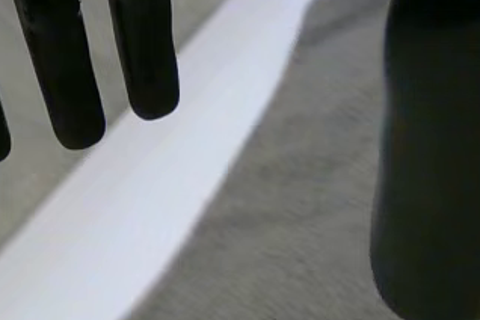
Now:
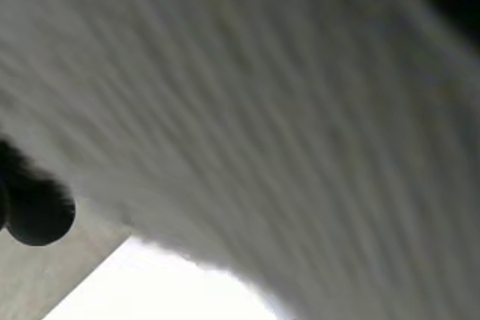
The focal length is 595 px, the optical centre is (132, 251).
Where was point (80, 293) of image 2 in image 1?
[84, 168]
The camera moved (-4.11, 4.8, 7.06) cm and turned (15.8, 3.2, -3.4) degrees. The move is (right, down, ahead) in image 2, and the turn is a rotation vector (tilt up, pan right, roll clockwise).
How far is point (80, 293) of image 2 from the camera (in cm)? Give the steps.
In image 1: (84, 168)
Lens distortion: small
Without the rotation = (84, 168) rotated by (-15.8, -3.2, 3.4) degrees = (50, 329)
Shift in y = 329 - 293 = 36 px
Pixels from centre = 329 - 251 = 78 px
Depth = (focal length * move down - pixels from centre * move ahead) / shift = (595 * 4.8 - 78 * 7.06) / 36 = (2856 - 550.68) / 36 = 2305.32 / 36 = 64.0 cm
